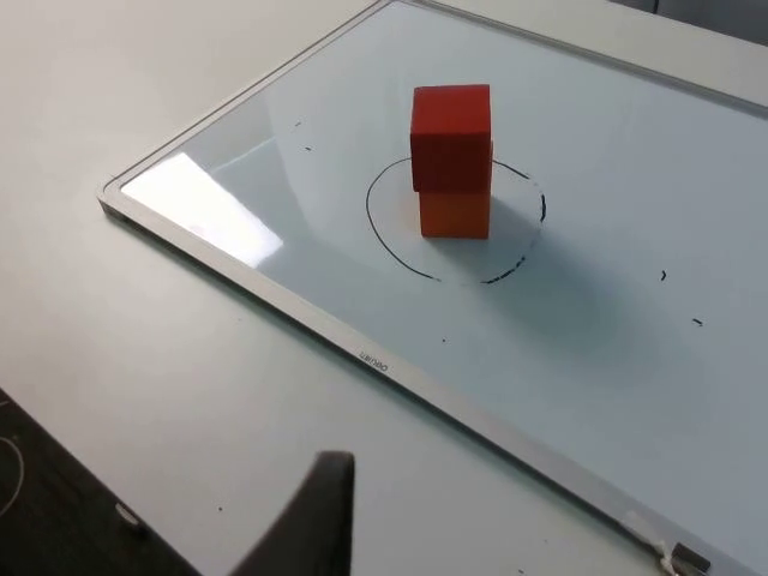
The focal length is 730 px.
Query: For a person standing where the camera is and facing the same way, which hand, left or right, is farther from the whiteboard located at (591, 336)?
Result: left
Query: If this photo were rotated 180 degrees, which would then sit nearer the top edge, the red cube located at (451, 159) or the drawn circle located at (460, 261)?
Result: the drawn circle
